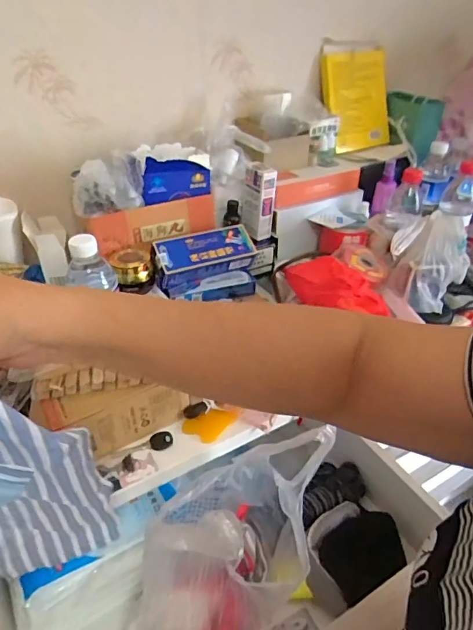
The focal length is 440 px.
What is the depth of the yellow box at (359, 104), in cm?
87.6
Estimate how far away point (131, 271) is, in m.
0.641
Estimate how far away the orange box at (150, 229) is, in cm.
70.0
